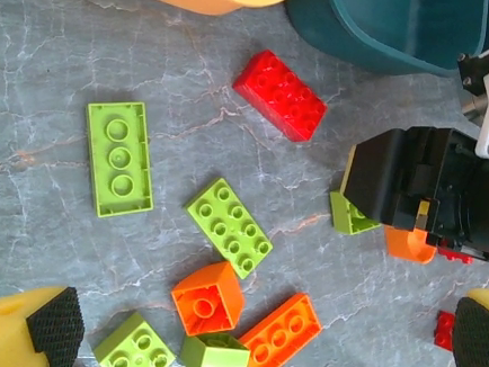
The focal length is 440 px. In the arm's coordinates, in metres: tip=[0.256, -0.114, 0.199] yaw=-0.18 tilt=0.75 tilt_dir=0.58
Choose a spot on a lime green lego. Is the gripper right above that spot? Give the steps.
Lime green lego: pixel (117, 124)
Spot straight below the gripper: (85, 220)
Error right in the image ≈ 0.015 m
Error up in the image ≈ 0.055 m
Image right, in the arm's axes = (cos(yaw), sin(yaw)) = (cos(-0.18), sin(-0.18)) = (0.984, -0.179)
Image up, in the arm's axes = (-sin(yaw), cos(yaw)) = (0.179, 0.984)
Move = error right * image right + error up * image up = 0.015 * (0.984, -0.179) + 0.055 * (0.179, 0.984) = (0.025, 0.051) m
New position = tip + move = (0.256, -0.114) + (0.025, 0.051) = (0.281, -0.063) m
Length of the move = sqrt(0.025^2 + 0.051^2) = 0.057 m
Lined up (within 0.02 m)? 0.057 >= 0.02, so no
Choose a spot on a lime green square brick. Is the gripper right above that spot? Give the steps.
Lime green square brick: pixel (133, 352)
Spot straight below the gripper: (85, 220)
Error right in the image ≈ 0.022 m
Error up in the image ≈ -0.074 m
Image right, in the arm's axes = (cos(yaw), sin(yaw)) = (cos(-0.18), sin(-0.18)) = (0.984, -0.179)
Image up, in the arm's axes = (-sin(yaw), cos(yaw)) = (0.179, 0.984)
Move = error right * image right + error up * image up = 0.022 * (0.984, -0.179) + (-0.074) * (0.179, 0.984) = (0.008, -0.077) m
New position = tip + move = (0.256, -0.114) + (0.008, -0.077) = (0.264, -0.191) m
Length of the move = sqrt(0.008^2 + (-0.077)^2) = 0.077 m
Lined up (within 0.02 m)? 0.077 >= 0.02, so no
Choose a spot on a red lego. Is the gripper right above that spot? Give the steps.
Red lego: pixel (268, 84)
Spot straight below the gripper: (85, 220)
Error right in the image ≈ 0.113 m
Error up in the image ≈ 0.084 m
Image right, in the arm's axes = (cos(yaw), sin(yaw)) = (cos(-0.18), sin(-0.18)) = (0.984, -0.179)
Image up, in the arm's axes = (-sin(yaw), cos(yaw)) = (0.179, 0.984)
Move = error right * image right + error up * image up = 0.113 * (0.984, -0.179) + 0.084 * (0.179, 0.984) = (0.126, 0.062) m
New position = tip + move = (0.256, -0.114) + (0.126, 0.062) = (0.382, -0.052) m
Length of the move = sqrt(0.126^2 + 0.062^2) = 0.140 m
Lined up (within 0.02 m)? 0.140 >= 0.02, so no
